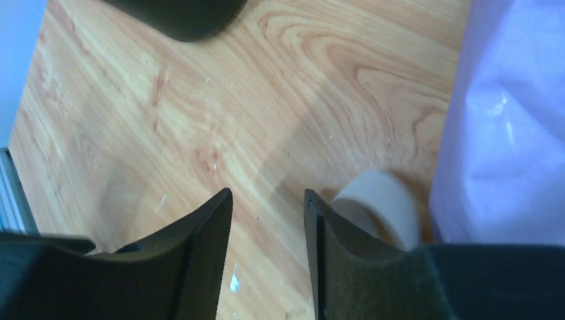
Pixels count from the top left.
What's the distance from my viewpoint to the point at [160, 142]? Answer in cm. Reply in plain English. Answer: Relative to the camera, the point at [160, 142] sits at a depth of 23.7 centimetres.
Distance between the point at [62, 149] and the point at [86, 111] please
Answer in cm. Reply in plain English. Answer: Taking depth into account, the point at [62, 149] and the point at [86, 111] are 7.5 centimetres apart.
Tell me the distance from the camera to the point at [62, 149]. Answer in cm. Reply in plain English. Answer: The distance between the camera and the point at [62, 149] comes out to 35.1 centimetres.
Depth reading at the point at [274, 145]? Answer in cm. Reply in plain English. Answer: The range from the camera to the point at [274, 145] is 17.1 centimetres.
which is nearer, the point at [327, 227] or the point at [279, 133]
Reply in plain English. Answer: Looking at the point at [327, 227] and the point at [279, 133], what sits nearer the lens is the point at [327, 227].
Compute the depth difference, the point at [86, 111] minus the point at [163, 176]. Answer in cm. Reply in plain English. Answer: The front-to-back separation from the point at [163, 176] back to the point at [86, 111] is 8.5 centimetres.
